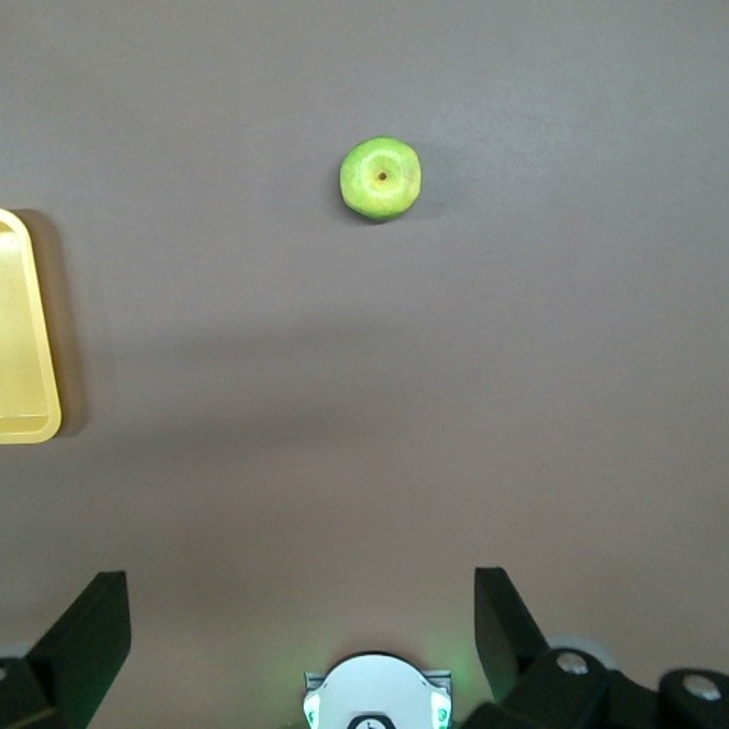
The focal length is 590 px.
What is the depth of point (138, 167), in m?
0.621
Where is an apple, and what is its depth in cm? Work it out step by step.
Position in the image: (383, 167)
Edge pixels: (380, 137), (380, 219)
Span in pixels = 219 - 137 = 82 px
Real span ≈ 7.5 cm
Depth = focal length × real span / span in pixels = 590 × 7.5 / 82 = 54.0 cm
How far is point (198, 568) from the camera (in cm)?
73.0
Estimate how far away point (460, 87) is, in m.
0.579
